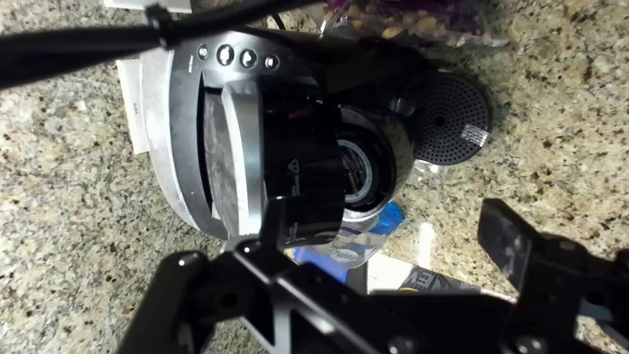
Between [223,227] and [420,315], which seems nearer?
[420,315]

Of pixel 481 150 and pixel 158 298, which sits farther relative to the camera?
pixel 481 150

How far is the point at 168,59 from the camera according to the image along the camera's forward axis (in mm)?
307

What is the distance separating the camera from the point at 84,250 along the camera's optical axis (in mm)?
442

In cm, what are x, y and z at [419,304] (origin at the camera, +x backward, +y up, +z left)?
(-9.3, -3.3, -2.6)

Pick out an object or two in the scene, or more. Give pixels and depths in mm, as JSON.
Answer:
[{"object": "open pod holder", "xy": [366, 167], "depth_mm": 272}, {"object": "silver loop handle", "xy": [243, 152], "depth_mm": 191}]

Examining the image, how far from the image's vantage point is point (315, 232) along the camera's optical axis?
23.6cm

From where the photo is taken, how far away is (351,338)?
2.86 inches

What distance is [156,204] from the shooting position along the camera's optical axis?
0.510 metres

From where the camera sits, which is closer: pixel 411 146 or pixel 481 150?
pixel 411 146

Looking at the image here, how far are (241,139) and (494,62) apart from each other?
0.377 m

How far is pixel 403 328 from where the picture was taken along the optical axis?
2.91 inches

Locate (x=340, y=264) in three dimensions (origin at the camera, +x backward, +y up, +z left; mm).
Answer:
(-533, -129, -35)

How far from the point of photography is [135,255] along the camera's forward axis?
0.498 m

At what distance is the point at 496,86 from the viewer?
0.447 metres

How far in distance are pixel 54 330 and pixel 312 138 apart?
427 mm

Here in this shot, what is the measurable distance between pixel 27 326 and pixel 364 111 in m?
0.447

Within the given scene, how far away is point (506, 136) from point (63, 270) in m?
0.565
